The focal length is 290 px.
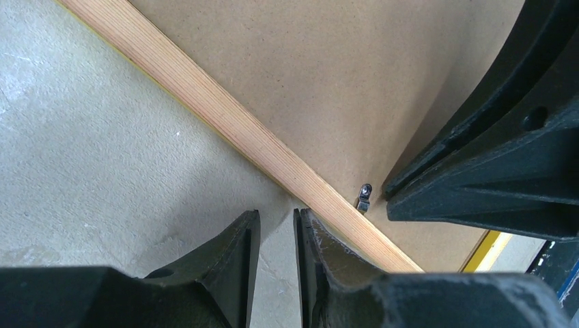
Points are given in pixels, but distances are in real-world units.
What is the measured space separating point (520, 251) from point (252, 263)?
267 millimetres

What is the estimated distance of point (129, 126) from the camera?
120 millimetres

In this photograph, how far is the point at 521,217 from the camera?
135mm

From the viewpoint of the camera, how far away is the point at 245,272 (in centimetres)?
10.5

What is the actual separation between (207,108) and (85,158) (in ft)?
0.172

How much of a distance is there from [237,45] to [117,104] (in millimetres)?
54

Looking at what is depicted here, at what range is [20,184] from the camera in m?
0.110

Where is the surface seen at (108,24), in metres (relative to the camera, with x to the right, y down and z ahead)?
(-0.067, -0.051, 0.105)

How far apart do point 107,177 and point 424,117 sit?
0.545 ft

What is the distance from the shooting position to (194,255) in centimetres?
8.7

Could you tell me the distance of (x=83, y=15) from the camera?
10.5cm

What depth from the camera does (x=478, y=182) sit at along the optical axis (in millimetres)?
130

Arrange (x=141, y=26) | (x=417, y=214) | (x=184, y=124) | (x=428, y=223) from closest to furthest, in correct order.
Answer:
(x=141, y=26), (x=184, y=124), (x=417, y=214), (x=428, y=223)

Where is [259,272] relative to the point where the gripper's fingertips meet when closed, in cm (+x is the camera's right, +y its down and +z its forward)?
(-1.1, 3.2, 1.1)

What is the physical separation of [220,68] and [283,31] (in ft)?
0.106

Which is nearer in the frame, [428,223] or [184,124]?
[184,124]

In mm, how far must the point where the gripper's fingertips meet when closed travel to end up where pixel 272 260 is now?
29

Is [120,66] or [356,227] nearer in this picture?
[120,66]

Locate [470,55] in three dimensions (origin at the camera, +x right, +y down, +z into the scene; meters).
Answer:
(0.108, -0.068, 0.179)

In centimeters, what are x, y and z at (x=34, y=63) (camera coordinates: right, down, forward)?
(-9.3, -3.7, 10.4)

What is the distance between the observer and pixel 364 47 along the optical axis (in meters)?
0.146

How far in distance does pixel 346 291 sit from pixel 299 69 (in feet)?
0.365

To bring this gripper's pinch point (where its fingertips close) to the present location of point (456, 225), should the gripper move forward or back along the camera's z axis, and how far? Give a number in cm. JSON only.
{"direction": "forward", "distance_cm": 5.1}

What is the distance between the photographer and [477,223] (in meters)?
0.141

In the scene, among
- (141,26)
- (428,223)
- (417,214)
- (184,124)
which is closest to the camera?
(141,26)

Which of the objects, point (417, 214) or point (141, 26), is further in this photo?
point (417, 214)

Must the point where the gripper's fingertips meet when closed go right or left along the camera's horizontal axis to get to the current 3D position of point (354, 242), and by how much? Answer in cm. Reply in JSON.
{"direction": "right", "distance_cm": 4.1}
